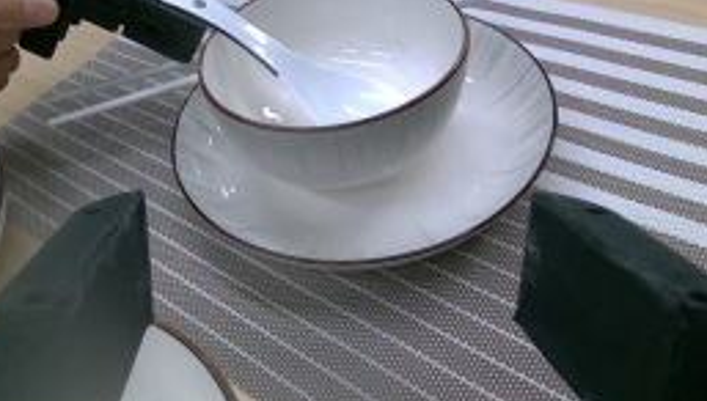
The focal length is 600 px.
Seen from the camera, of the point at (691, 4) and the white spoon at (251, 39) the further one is the point at (691, 4).
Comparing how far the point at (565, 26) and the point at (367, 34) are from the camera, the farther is the point at (565, 26).
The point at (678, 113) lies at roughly 307 mm from the camera.
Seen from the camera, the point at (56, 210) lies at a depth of 310 mm.
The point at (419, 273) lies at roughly 261 mm from the camera.
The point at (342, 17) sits 296 mm from the camera.
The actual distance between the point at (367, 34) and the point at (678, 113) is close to 155 mm.
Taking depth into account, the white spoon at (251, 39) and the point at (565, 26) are 195 mm apart.
